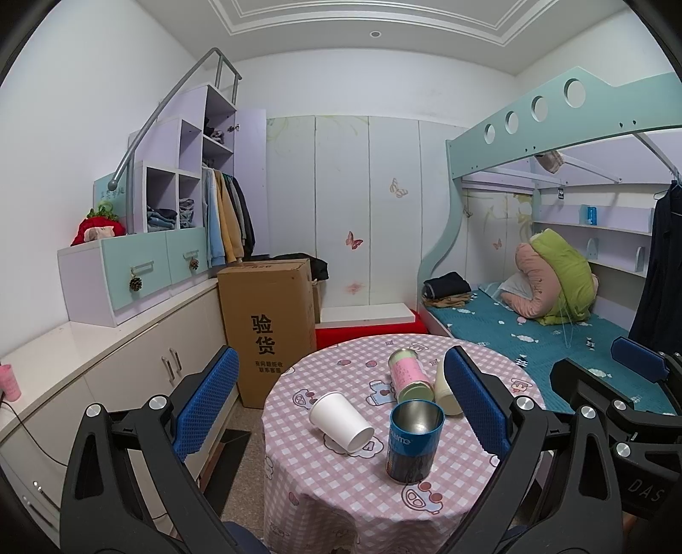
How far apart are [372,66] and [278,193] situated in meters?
1.340

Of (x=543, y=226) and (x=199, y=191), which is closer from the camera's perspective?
(x=199, y=191)

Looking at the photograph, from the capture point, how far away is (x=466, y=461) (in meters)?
0.276

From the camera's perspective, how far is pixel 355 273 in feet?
6.379

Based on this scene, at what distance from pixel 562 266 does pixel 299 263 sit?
63.08 inches

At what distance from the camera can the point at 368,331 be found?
5.413ft

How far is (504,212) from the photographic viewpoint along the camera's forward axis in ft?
6.091

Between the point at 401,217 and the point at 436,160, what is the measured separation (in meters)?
0.544

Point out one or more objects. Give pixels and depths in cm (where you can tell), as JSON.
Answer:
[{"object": "cream cup", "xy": [446, 390]}, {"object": "white paper cup", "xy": [339, 420], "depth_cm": 34.1}, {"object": "tall cardboard box", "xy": [268, 328], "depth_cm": 124.9}, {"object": "round checked table", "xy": [341, 494], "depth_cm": 25.1}, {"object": "blue metal cup", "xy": [414, 441], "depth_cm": 24.0}]

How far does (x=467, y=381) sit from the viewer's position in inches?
3.34

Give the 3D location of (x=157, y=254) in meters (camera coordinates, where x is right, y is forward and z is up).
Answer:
(-0.741, 0.865, 0.080)

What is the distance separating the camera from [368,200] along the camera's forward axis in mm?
1846

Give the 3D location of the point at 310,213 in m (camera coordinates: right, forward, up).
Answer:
(-0.219, 1.852, 0.436)

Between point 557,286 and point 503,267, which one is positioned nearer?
point 557,286

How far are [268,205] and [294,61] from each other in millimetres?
1287

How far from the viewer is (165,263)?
0.924 meters

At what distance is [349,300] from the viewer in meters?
1.978

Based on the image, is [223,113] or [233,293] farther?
[223,113]
